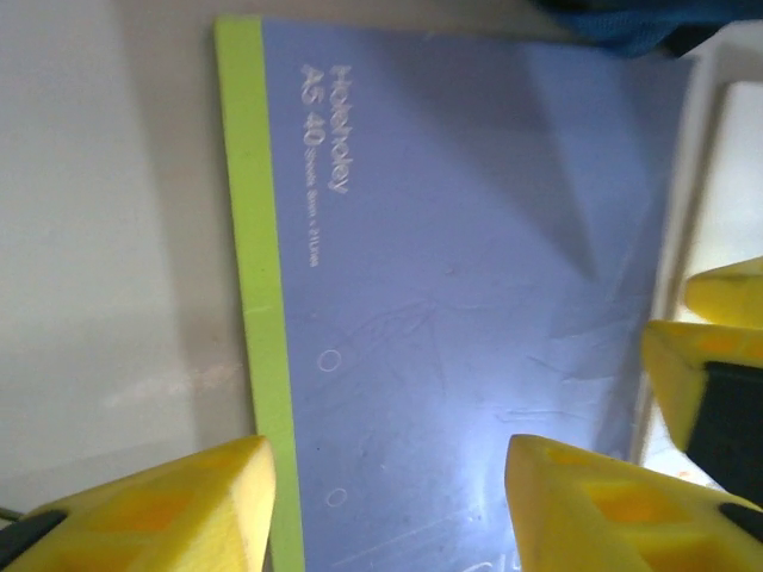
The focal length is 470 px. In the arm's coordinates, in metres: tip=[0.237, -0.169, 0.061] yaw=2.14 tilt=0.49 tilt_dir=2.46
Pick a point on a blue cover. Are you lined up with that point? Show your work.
Blue cover: pixel (477, 263)
Spot straight below the gripper: (318, 371)
Offset right in the image ≈ 0.051 m
Offset up in the image ≈ 0.024 m
Image right, in the arm's axes = (cos(yaw), sin(yaw)) = (cos(2.14), sin(2.14)) = (-0.539, 0.842)
Image up, in the arm's axes = (-sin(yaw), cos(yaw)) = (-0.842, -0.539)
Move = offset right · image right + offset up · image up = 0.051 · (-0.539, 0.842) + 0.024 · (-0.842, -0.539) = (-0.048, 0.030) m
Target = tip + move = (0.237, -0.169) + (-0.048, 0.030) = (0.189, -0.139) m
Length of the move = √((-0.048)² + 0.030²) = 0.057 m
Lined up (within 0.02 m)? 0.057 ≥ 0.02, so no
